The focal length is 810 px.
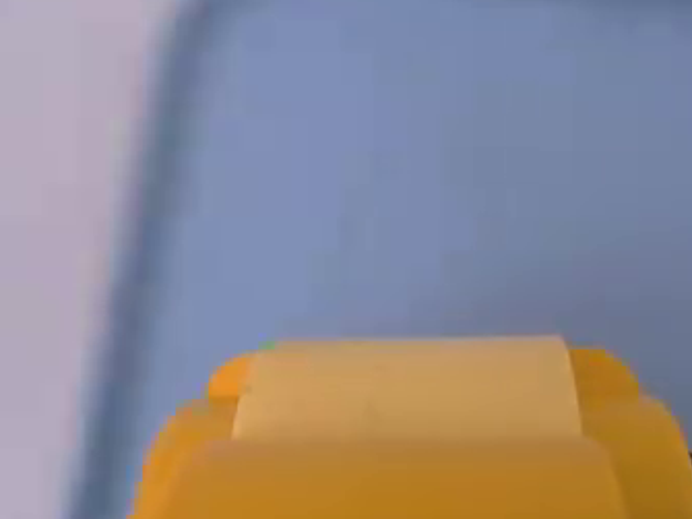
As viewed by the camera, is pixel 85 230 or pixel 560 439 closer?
pixel 560 439

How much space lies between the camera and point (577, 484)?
0.070 meters

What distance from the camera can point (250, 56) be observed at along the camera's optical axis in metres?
0.192

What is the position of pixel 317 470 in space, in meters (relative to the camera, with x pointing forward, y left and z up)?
(0.072, 0.003, -0.019)

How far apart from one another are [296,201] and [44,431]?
0.246 ft

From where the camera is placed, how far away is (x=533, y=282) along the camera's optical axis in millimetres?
172

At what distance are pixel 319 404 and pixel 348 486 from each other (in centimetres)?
1.4

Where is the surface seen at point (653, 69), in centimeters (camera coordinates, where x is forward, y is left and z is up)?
(17.9, -7.0, 4.3)

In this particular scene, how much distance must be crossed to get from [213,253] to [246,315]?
0.053ft

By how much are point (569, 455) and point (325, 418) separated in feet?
0.081

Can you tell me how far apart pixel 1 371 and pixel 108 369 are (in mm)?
25

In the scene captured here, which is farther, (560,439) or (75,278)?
(75,278)

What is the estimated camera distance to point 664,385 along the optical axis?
16.4 centimetres

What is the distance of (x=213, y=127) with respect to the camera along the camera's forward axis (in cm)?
18.9

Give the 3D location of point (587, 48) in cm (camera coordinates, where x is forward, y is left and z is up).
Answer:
(18.3, -5.5, 4.8)

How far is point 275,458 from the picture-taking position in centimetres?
7.4

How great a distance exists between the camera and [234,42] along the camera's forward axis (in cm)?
19.3

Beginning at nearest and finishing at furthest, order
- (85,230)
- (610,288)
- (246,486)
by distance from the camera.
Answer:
(246,486)
(610,288)
(85,230)

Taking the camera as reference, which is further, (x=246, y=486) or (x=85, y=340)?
(x=85, y=340)

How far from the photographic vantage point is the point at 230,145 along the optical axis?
188mm

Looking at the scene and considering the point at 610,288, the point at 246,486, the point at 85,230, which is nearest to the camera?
the point at 246,486

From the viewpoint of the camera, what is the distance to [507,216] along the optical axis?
0.578ft

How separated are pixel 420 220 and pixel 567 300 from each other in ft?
0.119
